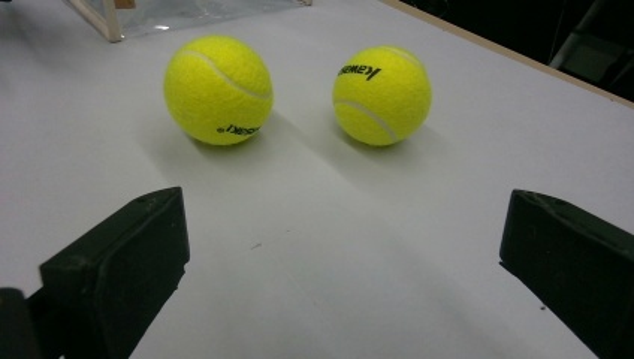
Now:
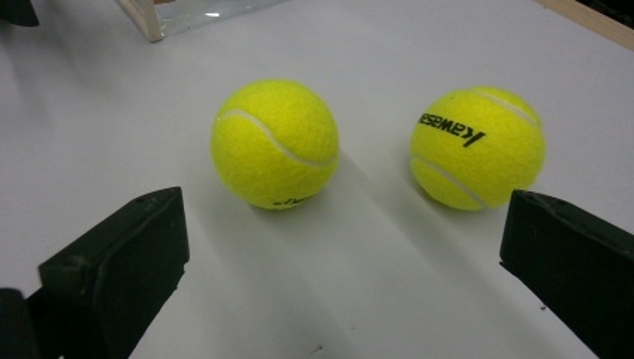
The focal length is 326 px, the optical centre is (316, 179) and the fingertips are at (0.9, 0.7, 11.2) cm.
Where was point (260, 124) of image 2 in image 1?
[205, 58]
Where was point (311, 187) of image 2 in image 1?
[249, 115]
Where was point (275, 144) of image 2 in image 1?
[217, 72]
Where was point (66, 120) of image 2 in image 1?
[27, 92]
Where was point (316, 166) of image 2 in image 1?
[251, 95]
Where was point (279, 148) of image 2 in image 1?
[219, 74]
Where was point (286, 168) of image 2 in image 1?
[226, 91]
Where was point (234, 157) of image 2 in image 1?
[183, 84]
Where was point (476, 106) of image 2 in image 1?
[374, 53]
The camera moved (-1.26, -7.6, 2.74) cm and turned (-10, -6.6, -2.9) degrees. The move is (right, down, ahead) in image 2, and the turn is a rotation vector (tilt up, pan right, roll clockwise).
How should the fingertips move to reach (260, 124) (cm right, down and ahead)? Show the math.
Same point in image 1: (205, 58)
Lens distortion: small
Without the rotation = (205, 58) rotated by (10, 6.6, 2.9) degrees = (246, -12)
Disparity in y = -12 - 124 = -136 px
Pixels from centre = -12 - 179 = -191 px
Depth = (focal length * move down - pixels from centre * move ahead) / disparity = (326 * (-7.6) - (-191) * 2.74) / (-136) = (-2477.6 - (-523.34)) / (-136) = -1954.26 / (-136) = 14.4 cm
Right of the camera = (x - centre x) * depth / focal length = (260 - 316) * 14.4 / 326 = -2.5 cm
Down from the camera = (y - centre y) * depth / focal length = (124 - 179) * 14.4 / 326 = -2.4 cm
Offset = (right, down, depth) - fingertips = (-2.5, -2.4, 14.4) - (0.9, 0.7, 11.2) = (-3.4, -3.1, 3.2) cm
Would closing now pinch that exact spot? no
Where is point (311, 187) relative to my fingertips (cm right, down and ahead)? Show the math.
Same point in image 1: (249, 115)
Lens distortion: small
Without the rotation = (249, 115) rotated by (10, 6.6, 2.9) degrees = (290, 52)
Disparity in y = 52 - 187 = -135 px
Pixels from centre = 52 - 179 = -127 px
Depth = (focal length * move down - pixels from centre * move ahead) / disparity = (326 * (-7.6) - (-127) * 2.74) / (-135) = (-2477.6 - (-347.98)) / (-135) = -2129.62 / (-135) = 15.8 cm
Right of the camera = (x - centre x) * depth / focal length = (311 - 316) * 15.8 / 326 = -0.2 cm
Down from the camera = (y - centre y) * depth / focal length = (187 - 179) * 15.8 / 326 = 0.4 cm
Offset = (right, down, depth) - fingertips = (-0.2, 0.4, 15.8) - (0.9, 0.7, 11.2) = (-1.1, -0.3, 4.6) cm
Would closing now pinch that exact spot? no
